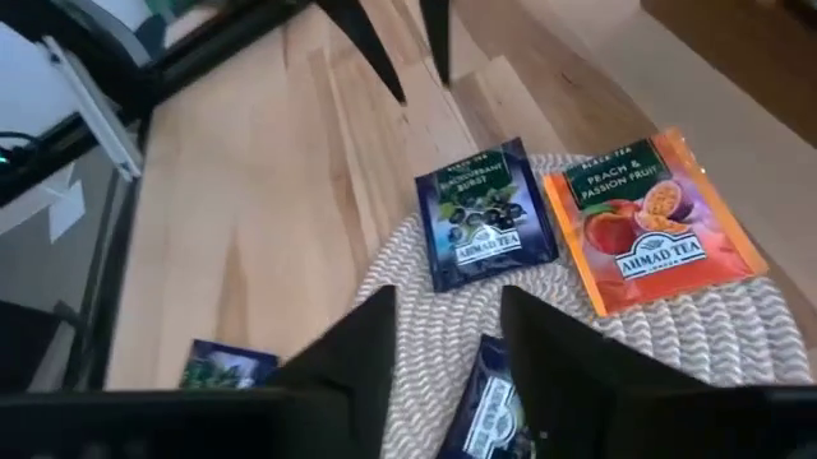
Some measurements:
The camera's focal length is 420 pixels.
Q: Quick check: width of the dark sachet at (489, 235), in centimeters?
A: 6.6cm
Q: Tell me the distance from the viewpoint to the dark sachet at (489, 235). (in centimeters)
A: 21.4cm
